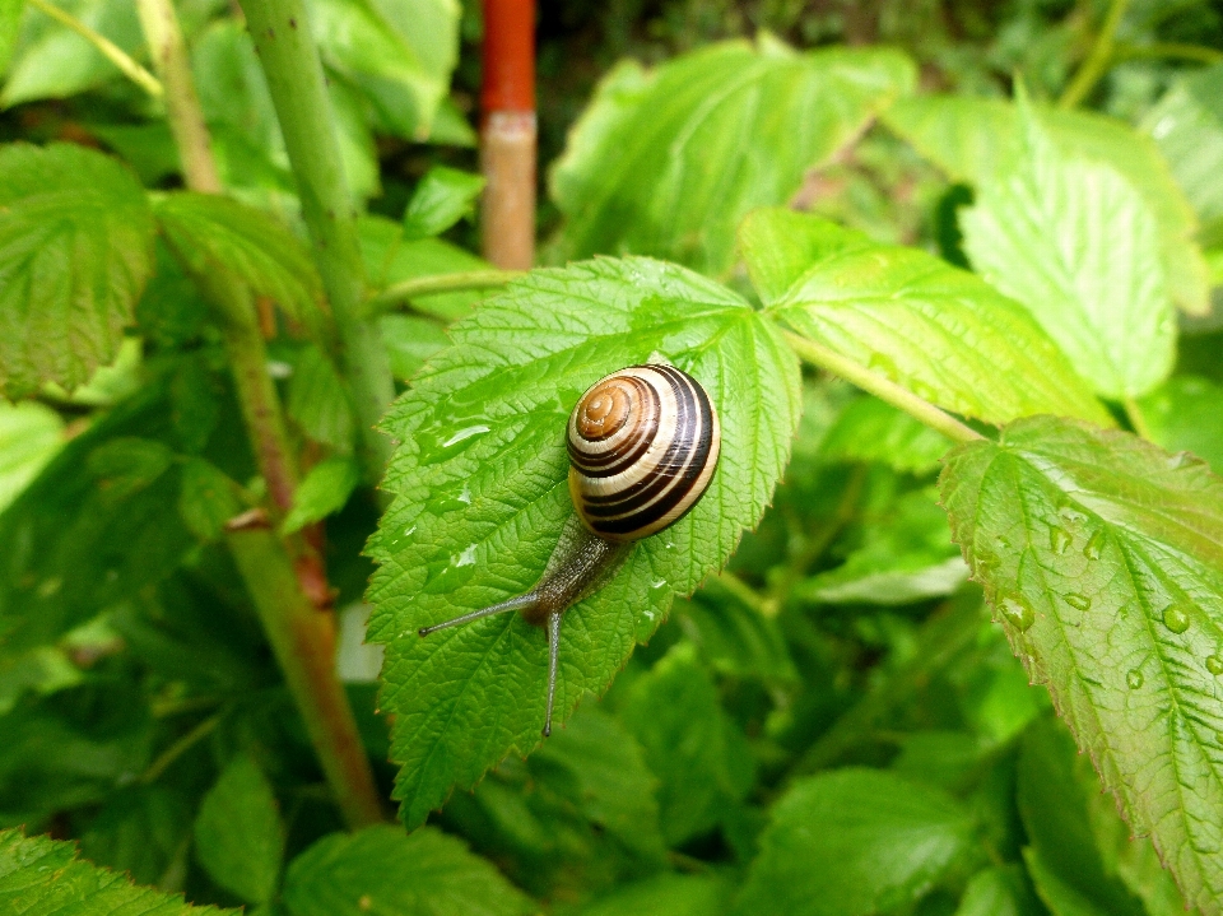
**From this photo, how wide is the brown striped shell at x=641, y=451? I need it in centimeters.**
1.8

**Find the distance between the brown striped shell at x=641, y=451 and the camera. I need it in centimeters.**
12.2

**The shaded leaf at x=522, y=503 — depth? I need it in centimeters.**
10.7

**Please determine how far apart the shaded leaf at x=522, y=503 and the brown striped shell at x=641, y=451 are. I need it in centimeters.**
2.1

